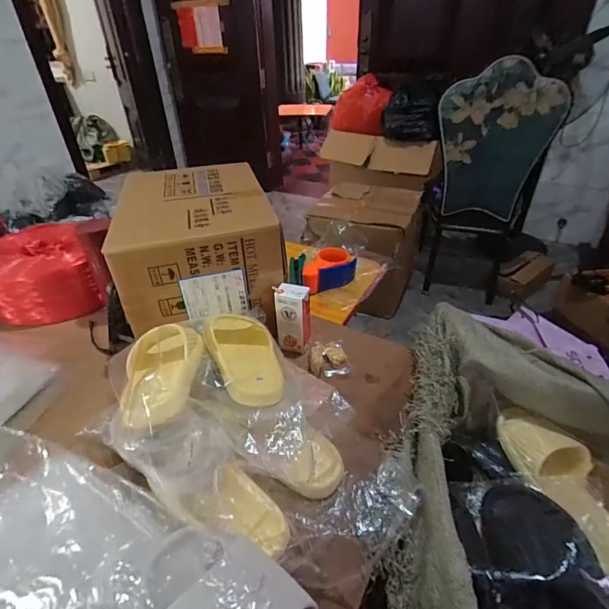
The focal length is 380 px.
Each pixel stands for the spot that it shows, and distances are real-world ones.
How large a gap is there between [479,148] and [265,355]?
133.0 centimetres

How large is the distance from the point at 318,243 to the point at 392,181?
1036 mm

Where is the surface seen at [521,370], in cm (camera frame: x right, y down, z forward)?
(32.8, 10.0, 57.6)

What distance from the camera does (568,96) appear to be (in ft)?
3.694

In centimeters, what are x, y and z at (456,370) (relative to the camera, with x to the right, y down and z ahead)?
(25.8, 11.2, 64.6)

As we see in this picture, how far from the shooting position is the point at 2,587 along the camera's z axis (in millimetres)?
328

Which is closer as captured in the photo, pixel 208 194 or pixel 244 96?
pixel 208 194

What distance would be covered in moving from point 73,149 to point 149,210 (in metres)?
1.983

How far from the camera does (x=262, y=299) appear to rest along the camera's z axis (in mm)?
691

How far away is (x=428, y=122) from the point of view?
5.632ft

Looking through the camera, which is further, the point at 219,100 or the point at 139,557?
the point at 219,100

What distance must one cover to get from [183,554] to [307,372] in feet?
1.143

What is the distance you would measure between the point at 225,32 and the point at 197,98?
429 millimetres

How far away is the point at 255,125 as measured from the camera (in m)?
2.459

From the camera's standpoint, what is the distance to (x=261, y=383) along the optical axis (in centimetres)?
52.7

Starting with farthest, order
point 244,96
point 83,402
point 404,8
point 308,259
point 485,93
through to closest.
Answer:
point 244,96 → point 404,8 → point 485,93 → point 308,259 → point 83,402

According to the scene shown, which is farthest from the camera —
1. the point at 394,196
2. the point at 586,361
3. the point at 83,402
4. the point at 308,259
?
the point at 394,196

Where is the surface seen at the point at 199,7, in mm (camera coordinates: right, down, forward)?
(-588, -1674, 2146)

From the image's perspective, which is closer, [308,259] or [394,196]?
[308,259]

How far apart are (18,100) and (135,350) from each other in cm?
214.7

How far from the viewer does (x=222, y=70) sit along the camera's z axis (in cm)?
235.0

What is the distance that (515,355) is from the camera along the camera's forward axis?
57.4 cm

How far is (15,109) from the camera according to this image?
1.925 meters
